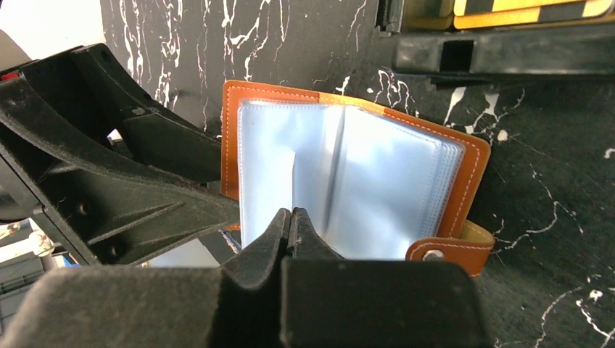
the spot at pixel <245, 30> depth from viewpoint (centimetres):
24.6
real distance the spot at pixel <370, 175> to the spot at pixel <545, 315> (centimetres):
10.3
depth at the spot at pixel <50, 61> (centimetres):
16.2
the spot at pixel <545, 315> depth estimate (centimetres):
14.0
